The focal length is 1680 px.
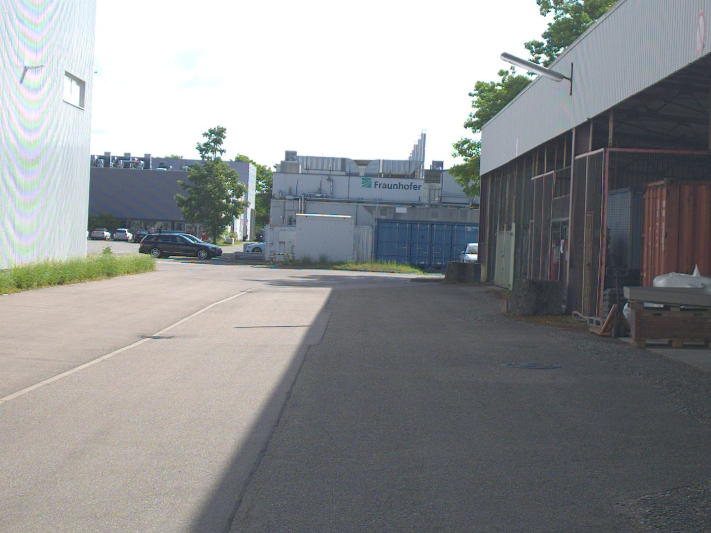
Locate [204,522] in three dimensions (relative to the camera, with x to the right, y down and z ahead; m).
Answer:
(-0.81, 1.36, 8.95)

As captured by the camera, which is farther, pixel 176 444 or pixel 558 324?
pixel 558 324

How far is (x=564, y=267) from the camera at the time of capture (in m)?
41.0

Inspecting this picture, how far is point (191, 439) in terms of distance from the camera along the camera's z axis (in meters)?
12.6

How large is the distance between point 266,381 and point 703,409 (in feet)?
15.1

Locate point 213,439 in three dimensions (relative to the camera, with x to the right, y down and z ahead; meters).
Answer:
(-1.06, 1.29, 12.59)

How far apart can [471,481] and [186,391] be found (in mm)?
6163

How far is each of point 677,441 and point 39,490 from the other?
5.35 metres

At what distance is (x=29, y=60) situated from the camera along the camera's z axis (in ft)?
155

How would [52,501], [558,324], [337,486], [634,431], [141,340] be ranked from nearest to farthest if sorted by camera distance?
1. [52,501]
2. [337,486]
3. [634,431]
4. [141,340]
5. [558,324]

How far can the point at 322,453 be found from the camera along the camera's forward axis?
38.8ft

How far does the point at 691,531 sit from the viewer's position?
29.5 feet

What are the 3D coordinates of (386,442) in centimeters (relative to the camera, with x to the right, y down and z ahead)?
(23, 130, 1252)

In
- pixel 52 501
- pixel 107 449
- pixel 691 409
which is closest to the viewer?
pixel 52 501

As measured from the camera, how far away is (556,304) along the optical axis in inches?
1347

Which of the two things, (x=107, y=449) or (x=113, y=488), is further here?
(x=107, y=449)

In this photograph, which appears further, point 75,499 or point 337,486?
point 337,486

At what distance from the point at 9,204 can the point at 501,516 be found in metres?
37.8

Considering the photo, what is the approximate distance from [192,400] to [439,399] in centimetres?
236

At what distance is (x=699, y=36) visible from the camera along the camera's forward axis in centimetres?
2270

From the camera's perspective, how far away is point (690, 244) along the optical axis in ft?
92.6

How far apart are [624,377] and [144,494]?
10.2 metres

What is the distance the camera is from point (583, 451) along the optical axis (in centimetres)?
1233
